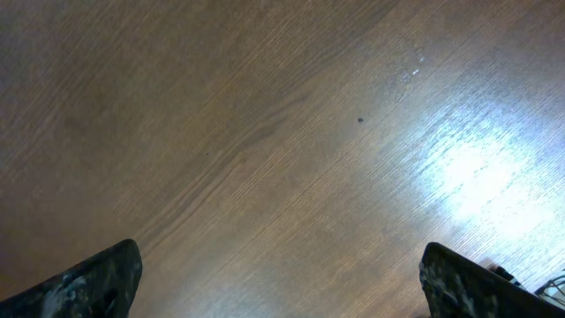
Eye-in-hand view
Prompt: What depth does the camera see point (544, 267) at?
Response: Approximately 35.5 centimeters

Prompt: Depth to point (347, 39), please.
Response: Approximately 29.0 centimeters

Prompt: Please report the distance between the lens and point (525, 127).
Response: Approximately 31.4 centimeters

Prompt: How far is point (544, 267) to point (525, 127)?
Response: Approximately 18.4 centimeters

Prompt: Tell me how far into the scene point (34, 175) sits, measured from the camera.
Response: Approximately 31.5 centimeters

